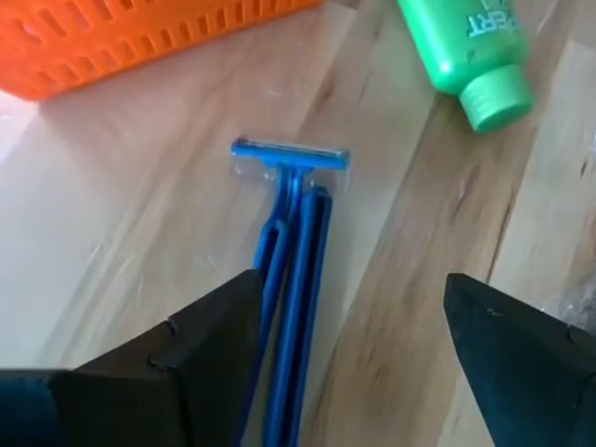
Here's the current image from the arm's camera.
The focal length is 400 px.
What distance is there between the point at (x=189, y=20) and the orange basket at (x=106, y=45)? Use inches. 1.1 inches
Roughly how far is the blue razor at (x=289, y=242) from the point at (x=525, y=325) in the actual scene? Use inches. 3.1 inches
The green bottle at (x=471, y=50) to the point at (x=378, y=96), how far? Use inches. 1.4 inches
